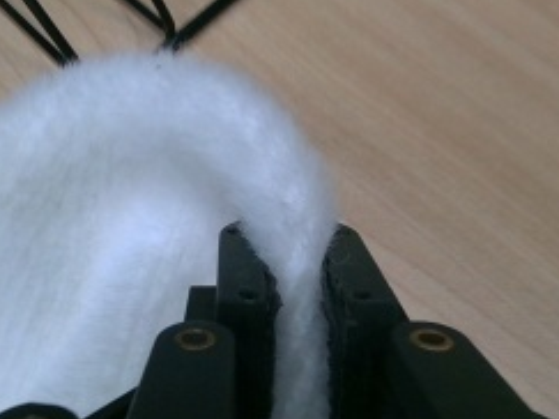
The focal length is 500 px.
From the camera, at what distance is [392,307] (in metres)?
0.079

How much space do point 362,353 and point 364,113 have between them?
99 mm

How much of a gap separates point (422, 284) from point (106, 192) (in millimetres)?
92

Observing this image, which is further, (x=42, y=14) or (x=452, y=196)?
(x=42, y=14)

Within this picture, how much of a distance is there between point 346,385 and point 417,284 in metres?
0.070

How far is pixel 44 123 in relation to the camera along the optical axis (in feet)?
0.447

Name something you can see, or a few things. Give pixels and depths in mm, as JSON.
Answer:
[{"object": "beanie", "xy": [42, 298], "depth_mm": 130}]

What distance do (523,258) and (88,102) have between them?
0.423ft

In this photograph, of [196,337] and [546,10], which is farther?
[546,10]

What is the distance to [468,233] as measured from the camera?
14.7 centimetres

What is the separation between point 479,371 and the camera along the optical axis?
6.4cm

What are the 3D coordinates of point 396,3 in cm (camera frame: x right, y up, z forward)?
(3.9, 6.9, 17.4)

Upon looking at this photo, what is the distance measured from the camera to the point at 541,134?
157 mm

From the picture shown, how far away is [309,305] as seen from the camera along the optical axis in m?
0.091

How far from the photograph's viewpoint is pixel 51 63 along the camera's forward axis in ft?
0.558

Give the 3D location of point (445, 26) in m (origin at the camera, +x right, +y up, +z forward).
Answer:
(0.054, 0.060, 0.171)

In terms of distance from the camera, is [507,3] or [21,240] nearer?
[21,240]

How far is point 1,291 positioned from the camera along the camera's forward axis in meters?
0.130
